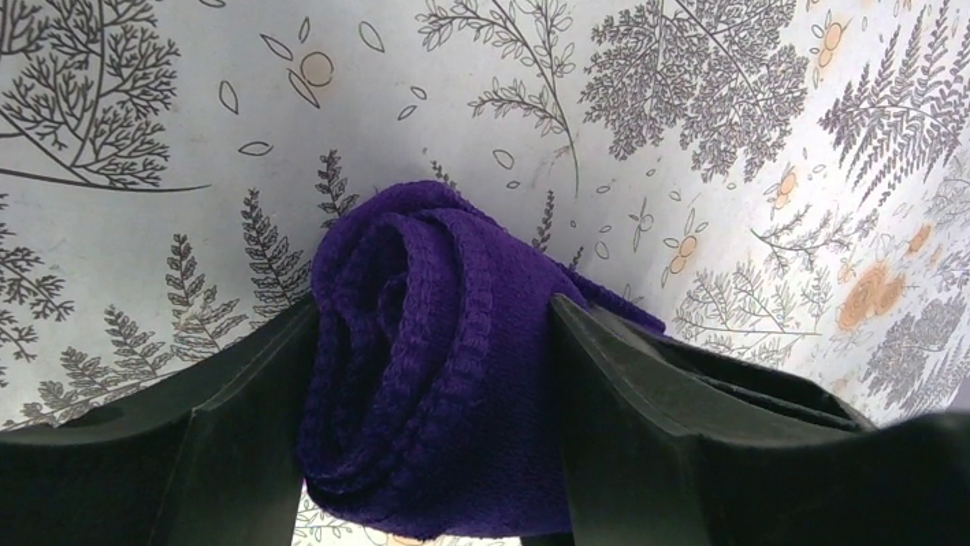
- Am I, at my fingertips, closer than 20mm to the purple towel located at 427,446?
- No
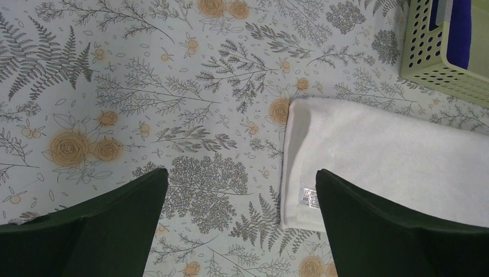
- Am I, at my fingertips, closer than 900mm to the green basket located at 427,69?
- Yes
